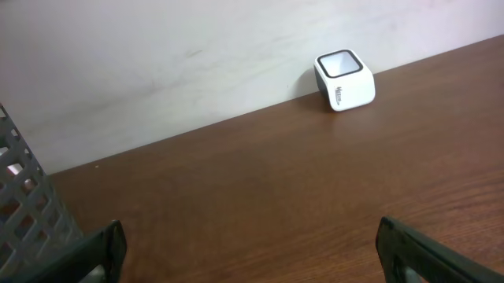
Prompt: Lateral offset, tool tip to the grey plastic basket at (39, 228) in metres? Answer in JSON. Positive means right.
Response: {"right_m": -0.213}

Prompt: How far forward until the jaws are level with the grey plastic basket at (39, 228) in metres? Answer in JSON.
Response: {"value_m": 0.118}

